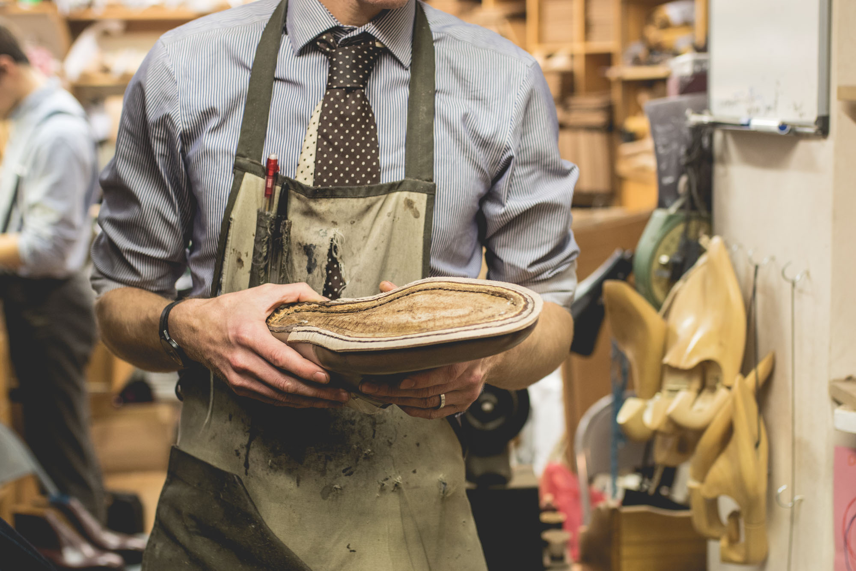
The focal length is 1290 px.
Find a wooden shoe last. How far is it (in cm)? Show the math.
Position in the image: (703, 339)
Endpoints: (690, 428), (720, 238)
Size in pixels = sqrt((720 - 690)^2 + (428 - 238)^2) = 192 px
Actual size: about 27.5 cm
Distance from the camera = focal length * actual size / size in pixels = 1290 * 27.5 / 192 = 184.8 cm
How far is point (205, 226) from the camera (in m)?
1.519
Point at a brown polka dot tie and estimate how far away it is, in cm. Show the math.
Position in the image: (346, 116)
Endpoints: (345, 184), (348, 44)
Size in pixels = sqrt((348 - 345)^2 + (184 - 44)^2) = 140 px
Actual size: about 16.5 cm
Distance from the camera = focal length * actual size / size in pixels = 1290 * 16.5 / 140 = 152.0 cm
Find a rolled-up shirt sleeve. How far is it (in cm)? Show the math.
Position in the image: (144, 189)
Endpoints: (136, 286), (158, 41)
Size in pixels = sqrt((158 - 136)^2 + (286 - 41)^2) = 246 px
Actual size: about 29.2 cm
Distance from the camera = focal length * actual size / size in pixels = 1290 * 29.2 / 246 = 153.1 cm
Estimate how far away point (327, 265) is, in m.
1.488
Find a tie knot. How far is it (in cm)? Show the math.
Position in the image: (349, 60)
Endpoints: (329, 61), (376, 59)
Size in pixels = sqrt((376 - 329)^2 + (61 - 59)^2) = 47 px
Actual size: about 5.6 cm
Distance from the camera = focal length * actual size / size in pixels = 1290 * 5.6 / 47 = 153.7 cm
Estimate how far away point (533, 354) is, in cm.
149.6
